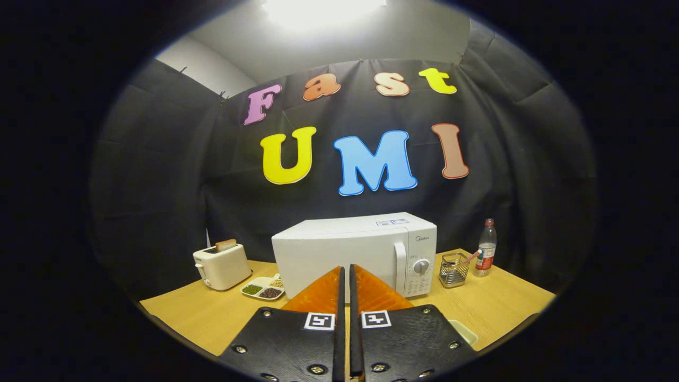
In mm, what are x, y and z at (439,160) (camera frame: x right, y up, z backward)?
(414, 186, -660)

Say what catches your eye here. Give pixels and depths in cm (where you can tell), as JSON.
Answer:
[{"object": "tabletop", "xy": [498, 307]}, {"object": "black cloth wall", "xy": [159, 175]}, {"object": "clear bottle", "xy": [486, 256]}, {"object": "white microwave", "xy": [339, 249], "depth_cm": 37.4}, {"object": "wire mesh holder", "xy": [454, 270]}, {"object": "cream toaster", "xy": [222, 266], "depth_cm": 44.0}]

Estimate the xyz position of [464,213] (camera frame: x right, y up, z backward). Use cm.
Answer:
(52.4, -7.9, -62.5)

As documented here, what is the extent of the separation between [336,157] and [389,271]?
0.57 m

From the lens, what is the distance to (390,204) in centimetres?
69.8

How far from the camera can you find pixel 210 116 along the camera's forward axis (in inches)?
32.32

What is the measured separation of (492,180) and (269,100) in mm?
1318

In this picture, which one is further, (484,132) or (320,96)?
(320,96)

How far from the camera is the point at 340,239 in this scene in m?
0.37

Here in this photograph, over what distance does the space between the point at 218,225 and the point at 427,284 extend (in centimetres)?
105.4

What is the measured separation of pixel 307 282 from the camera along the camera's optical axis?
1.258ft

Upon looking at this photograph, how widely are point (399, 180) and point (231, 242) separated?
2.382ft

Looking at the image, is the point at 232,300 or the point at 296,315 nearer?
the point at 296,315

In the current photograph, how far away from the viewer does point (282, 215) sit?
2.528ft

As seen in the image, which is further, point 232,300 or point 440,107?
point 440,107

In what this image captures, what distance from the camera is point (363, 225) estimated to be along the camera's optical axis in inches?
17.84

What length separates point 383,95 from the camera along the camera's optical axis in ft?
2.37

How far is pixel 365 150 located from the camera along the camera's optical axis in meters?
0.72
